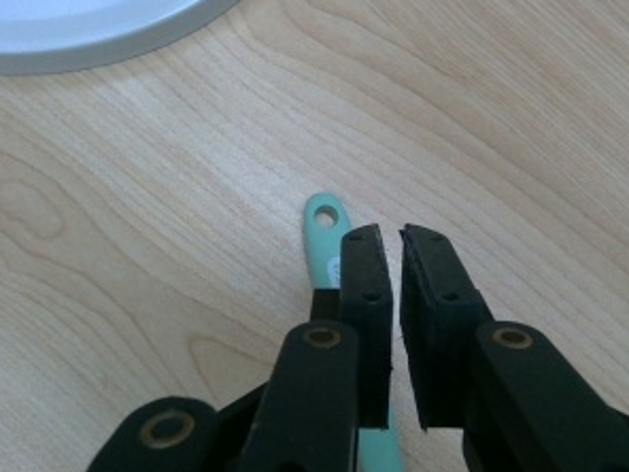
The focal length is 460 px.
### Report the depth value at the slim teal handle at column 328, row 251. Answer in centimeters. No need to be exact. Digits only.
15

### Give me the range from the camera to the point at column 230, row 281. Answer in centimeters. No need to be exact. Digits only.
15

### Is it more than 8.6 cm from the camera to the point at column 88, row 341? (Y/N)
Y

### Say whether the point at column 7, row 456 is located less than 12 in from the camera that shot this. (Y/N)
Y

